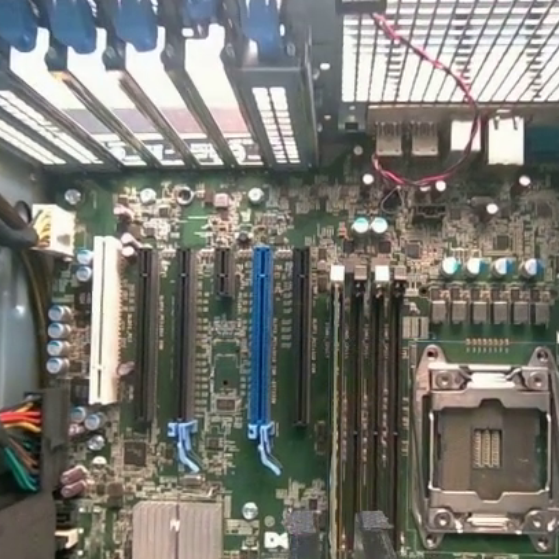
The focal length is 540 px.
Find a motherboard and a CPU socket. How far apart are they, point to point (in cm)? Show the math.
Motherboard: at (331, 344), depth ≈ 28.3 cm
CPU socket: at (491, 456), depth ≈ 27.6 cm
Offset in the image plane ≈ 10.0 cm
Depth offset = 28.3 - 27.6 = 0.7 cm
Straight-line distance = √(offset in the image plane² + depth offset²) = √(10.0² + 0.7²) = 10.0 cm
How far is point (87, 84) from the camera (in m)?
0.197
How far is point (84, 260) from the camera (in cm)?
28.5
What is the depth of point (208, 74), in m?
0.190
